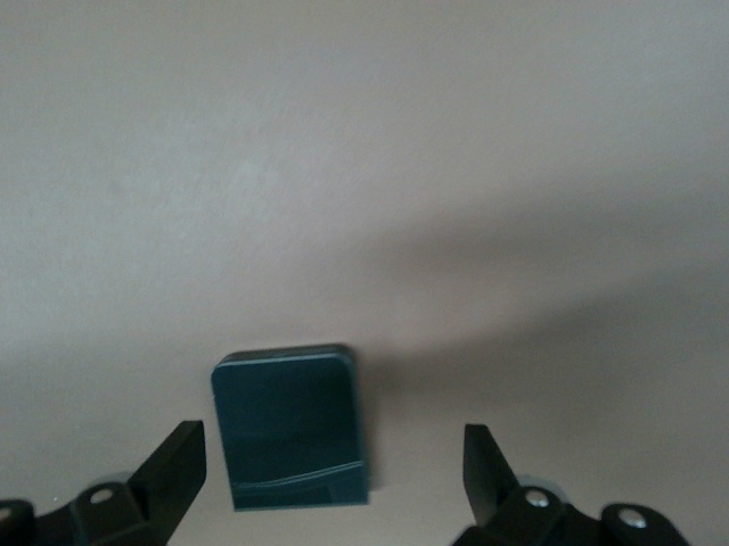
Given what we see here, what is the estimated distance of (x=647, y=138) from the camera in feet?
0.672

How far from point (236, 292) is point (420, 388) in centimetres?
10.9

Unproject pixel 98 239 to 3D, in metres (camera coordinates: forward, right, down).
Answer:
(0.231, -0.142, -0.019)

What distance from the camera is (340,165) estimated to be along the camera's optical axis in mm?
217

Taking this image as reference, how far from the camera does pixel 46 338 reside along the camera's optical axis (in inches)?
9.52

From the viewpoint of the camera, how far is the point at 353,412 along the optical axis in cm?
21.6

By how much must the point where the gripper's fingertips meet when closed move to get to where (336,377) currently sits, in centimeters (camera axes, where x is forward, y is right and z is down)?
(5.1, -0.4, -1.0)

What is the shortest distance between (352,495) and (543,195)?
178 millimetres

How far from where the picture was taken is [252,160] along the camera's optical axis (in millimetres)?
220

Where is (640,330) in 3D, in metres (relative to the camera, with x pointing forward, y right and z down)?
(0.218, 0.136, 0.028)

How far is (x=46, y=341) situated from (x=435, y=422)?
0.716 feet

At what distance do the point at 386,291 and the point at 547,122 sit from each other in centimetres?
11.2

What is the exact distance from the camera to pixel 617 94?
0.203 m

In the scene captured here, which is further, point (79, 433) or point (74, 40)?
point (79, 433)

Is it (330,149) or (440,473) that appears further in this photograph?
(440,473)

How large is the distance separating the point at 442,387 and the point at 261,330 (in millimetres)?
99

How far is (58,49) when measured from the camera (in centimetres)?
21.9

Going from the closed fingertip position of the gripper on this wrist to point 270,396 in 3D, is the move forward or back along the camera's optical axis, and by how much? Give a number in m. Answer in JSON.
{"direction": "forward", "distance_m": 0.055}

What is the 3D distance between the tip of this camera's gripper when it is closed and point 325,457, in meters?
0.068

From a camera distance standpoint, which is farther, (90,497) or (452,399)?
(452,399)

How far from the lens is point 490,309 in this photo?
0.222 metres

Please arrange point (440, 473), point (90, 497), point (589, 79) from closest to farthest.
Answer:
1. point (90, 497)
2. point (589, 79)
3. point (440, 473)

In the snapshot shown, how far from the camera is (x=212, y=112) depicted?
218mm

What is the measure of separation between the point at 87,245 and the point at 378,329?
161 millimetres

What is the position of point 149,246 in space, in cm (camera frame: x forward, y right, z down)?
(23.0, -11.4, -1.5)

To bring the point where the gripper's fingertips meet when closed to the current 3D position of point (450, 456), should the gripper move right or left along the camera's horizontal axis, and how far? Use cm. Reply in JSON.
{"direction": "right", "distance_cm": 5.5}

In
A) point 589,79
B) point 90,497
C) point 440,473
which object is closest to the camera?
point 90,497
